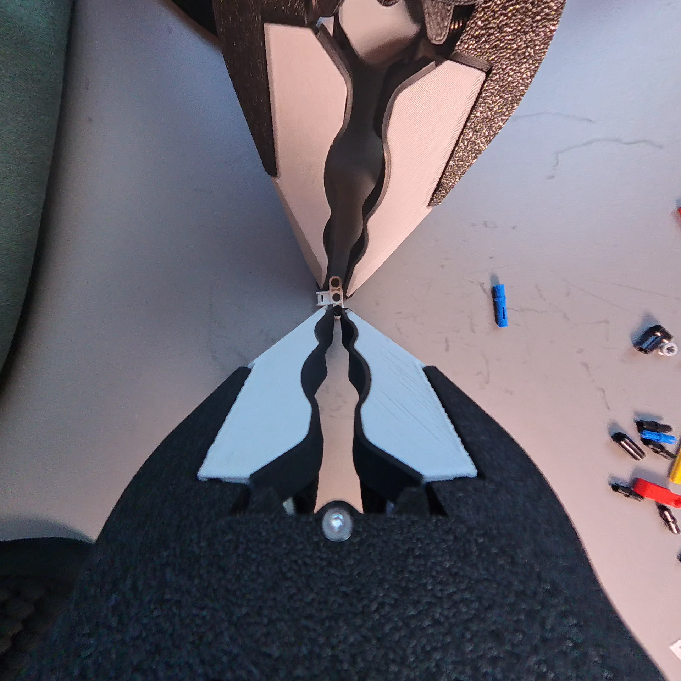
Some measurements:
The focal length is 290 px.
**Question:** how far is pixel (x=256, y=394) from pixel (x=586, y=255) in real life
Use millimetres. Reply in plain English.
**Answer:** Pixel (x=586, y=255) and pixel (x=256, y=394) are 189 millimetres apart.

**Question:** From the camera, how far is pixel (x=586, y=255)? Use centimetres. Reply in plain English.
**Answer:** Pixel (x=586, y=255) appears at a camera distance of 15.9 centimetres.

